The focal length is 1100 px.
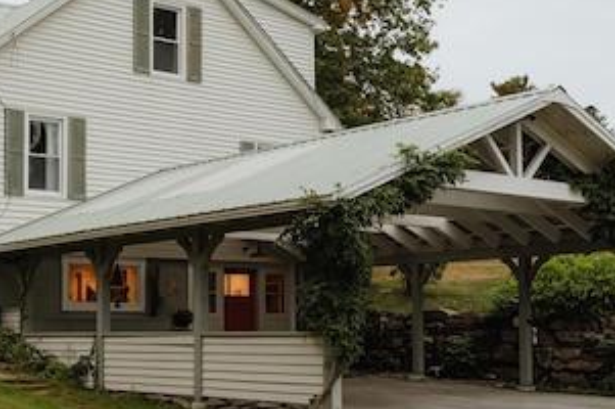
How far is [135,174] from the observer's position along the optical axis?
2067 centimetres

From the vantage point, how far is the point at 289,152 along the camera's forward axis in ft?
54.7

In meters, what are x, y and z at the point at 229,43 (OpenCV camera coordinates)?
(-1.59, -3.27, 22.29)

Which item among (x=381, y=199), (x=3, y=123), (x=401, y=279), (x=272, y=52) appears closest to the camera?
(x=381, y=199)

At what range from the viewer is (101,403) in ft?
47.2

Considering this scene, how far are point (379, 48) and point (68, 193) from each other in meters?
13.8

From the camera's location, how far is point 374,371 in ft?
74.7

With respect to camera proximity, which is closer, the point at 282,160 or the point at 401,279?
the point at 282,160

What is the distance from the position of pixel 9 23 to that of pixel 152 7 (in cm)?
291

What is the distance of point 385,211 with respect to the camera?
489 inches

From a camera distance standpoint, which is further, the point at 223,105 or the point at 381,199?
the point at 223,105

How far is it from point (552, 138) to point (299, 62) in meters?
12.4

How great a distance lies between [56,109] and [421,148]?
9163mm

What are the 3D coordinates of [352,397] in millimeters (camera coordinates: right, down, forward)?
(690, 2979, 17002)

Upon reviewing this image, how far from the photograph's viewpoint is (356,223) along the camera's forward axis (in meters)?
12.1

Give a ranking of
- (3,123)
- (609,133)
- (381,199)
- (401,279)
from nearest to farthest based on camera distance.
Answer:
(381,199) < (609,133) < (3,123) < (401,279)

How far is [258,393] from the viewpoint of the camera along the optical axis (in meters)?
13.6

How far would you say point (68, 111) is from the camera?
20.0 m

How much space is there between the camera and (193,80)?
21.7 m

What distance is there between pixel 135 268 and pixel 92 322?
1346 millimetres

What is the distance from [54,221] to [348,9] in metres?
15.6

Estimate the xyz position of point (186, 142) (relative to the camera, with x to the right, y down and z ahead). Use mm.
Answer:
(-2381, -1231, 21565)

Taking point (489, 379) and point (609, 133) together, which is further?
point (489, 379)
